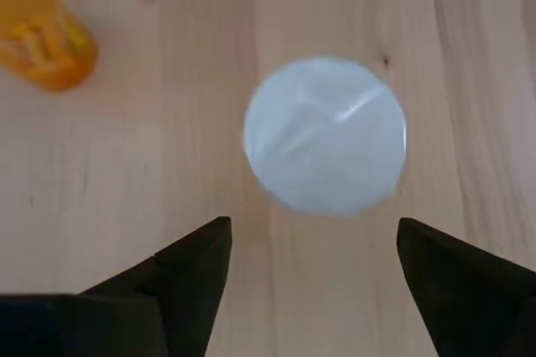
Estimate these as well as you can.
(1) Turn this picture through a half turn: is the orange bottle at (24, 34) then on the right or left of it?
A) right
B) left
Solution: A) right
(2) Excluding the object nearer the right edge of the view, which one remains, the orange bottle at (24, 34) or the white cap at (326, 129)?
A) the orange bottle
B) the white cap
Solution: A) the orange bottle
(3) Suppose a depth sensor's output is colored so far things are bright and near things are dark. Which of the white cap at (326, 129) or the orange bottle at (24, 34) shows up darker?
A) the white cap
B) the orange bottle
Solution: A) the white cap
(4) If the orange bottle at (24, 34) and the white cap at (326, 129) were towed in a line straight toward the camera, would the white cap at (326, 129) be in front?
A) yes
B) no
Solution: A) yes
